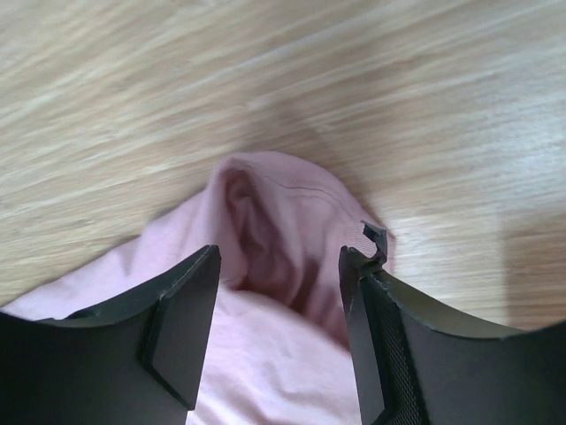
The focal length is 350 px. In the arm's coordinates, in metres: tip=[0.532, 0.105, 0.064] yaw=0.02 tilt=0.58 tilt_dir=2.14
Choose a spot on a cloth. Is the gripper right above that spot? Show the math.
Cloth: at (279, 216)
Going straight down, the gripper lands at: (306, 215)
Error right in the picture ≈ -0.015 m
Error up in the picture ≈ -0.002 m
Picture right, in the arm's axes = (cos(yaw), sin(yaw)) = (cos(0.02), sin(0.02)) = (1.000, 0.020)
Picture up, in the arm's axes = (-sin(yaw), cos(yaw)) = (-0.020, 1.000)
Move = error right × picture right + error up × picture up = -0.015 × (1.000, 0.020) + (-0.002) × (-0.020, 1.000) = (-0.015, -0.002) m
Goal = tip + move = (0.532, 0.105) + (-0.015, -0.002) = (0.517, 0.103) m
Length of the move = √((-0.015)² + (-0.002)²) = 0.015 m
Lined up (within 0.02 m)? 0.015 < 0.02, so yes
